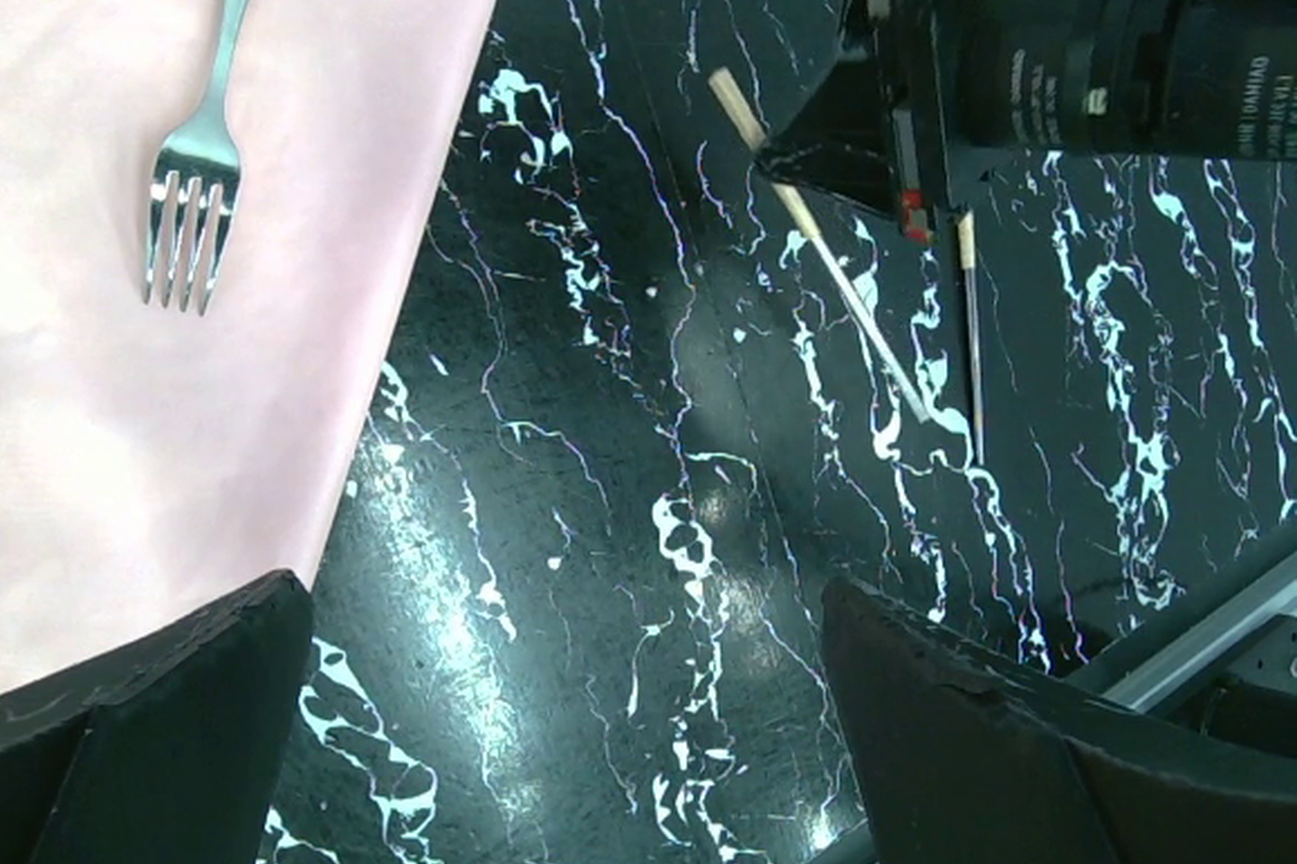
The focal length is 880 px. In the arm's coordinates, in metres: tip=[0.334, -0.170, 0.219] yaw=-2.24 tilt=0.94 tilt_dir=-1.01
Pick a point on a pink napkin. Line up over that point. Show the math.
Pink napkin: at (88, 461)
Where the gripper would land: (353, 527)
Offset right in the picture ~ -0.091 m
Offset up in the picture ~ 0.023 m
Picture right, in the arm's axes = (cos(yaw), sin(yaw)) = (cos(-2.24), sin(-2.24)) = (-0.620, -0.784)
Picture up, in the arm's axes = (-sin(yaw), cos(yaw)) = (0.784, -0.620)
Move = offset right * picture right + offset up * picture up = -0.091 * (-0.620, -0.784) + 0.023 * (0.784, -0.620) = (0.074, 0.057) m
New position = tip + move = (0.334, -0.170) + (0.074, 0.057) = (0.408, -0.113) m
Distance to move = sqrt(0.074**2 + 0.057**2) = 0.093 m
Lined up to begin with (within 0.02 m)? 0.093 >= 0.02, so no
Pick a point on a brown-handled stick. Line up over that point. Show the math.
Brown-handled stick: at (721, 79)
Where the gripper would land: (353, 527)
Offset right in the picture ~ 0.153 m
Offset up in the picture ~ 0.198 m
Picture right, in the arm's axes = (cos(yaw), sin(yaw)) = (cos(-2.24), sin(-2.24)) = (-0.620, -0.784)
Picture up, in the arm's axes = (-sin(yaw), cos(yaw)) = (0.784, -0.620)
Move = offset right * picture right + offset up * picture up = 0.153 * (-0.620, -0.784) + 0.198 * (0.784, -0.620) = (0.060, -0.243) m
New position = tip + move = (0.334, -0.170) + (0.060, -0.243) = (0.394, -0.413) m
Distance to move = sqrt(0.060**2 + (-0.243)**2) = 0.250 m
Lined up to begin with (within 0.02 m)? 0.250 >= 0.02, so no
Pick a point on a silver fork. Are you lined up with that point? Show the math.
Silver fork: at (198, 167)
Where the gripper would land: (353, 527)
Offset right in the picture ~ -0.059 m
Offset up in the picture ~ 0.126 m
Picture right, in the arm's axes = (cos(yaw), sin(yaw)) = (cos(-2.24), sin(-2.24)) = (-0.620, -0.784)
Picture up, in the arm's axes = (-sin(yaw), cos(yaw)) = (0.784, -0.620)
Move = offset right * picture right + offset up * picture up = -0.059 * (-0.620, -0.784) + 0.126 * (0.784, -0.620) = (0.135, -0.032) m
New position = tip + move = (0.334, -0.170) + (0.135, -0.032) = (0.469, -0.202) m
Distance to move = sqrt(0.135**2 + (-0.032)**2) = 0.139 m
Lined up (within 0.02 m)? 0.139 >= 0.02, so no
